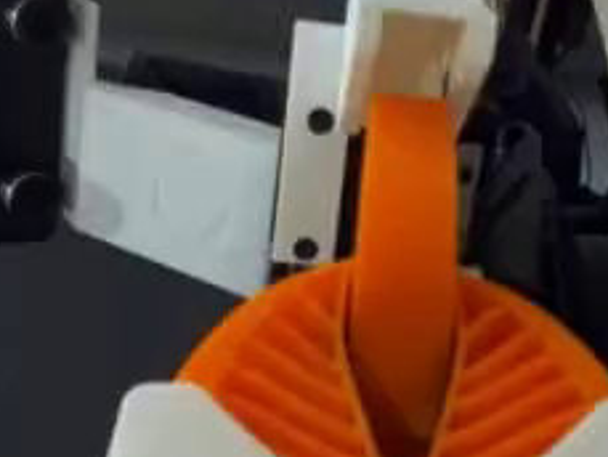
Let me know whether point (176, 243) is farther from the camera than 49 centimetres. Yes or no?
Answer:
no
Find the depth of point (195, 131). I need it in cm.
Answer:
about 33.0 centimetres
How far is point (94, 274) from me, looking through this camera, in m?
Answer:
about 3.299 metres
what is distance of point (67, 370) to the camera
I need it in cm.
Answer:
about 301.2 centimetres
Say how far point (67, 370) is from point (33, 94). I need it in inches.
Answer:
about 109.2 inches
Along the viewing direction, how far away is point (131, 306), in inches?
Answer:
about 126.5 inches
